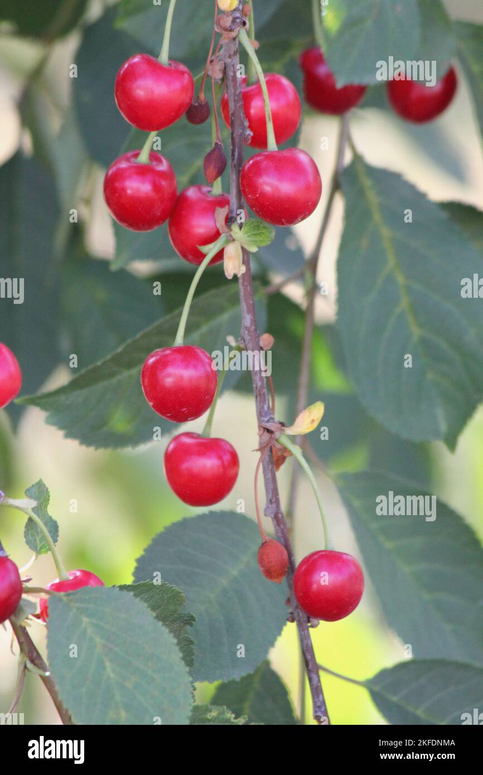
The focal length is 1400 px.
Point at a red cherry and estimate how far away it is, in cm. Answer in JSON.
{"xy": [281, 185], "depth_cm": 31.5}
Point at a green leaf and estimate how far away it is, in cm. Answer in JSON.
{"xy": [117, 377], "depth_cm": 41.8}
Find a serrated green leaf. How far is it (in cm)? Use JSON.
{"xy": [220, 590], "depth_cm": 38.2}
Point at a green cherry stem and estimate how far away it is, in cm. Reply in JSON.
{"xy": [262, 86], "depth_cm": 32.1}
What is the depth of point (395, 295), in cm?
45.9
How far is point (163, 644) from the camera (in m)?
0.29
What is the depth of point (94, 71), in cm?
54.3
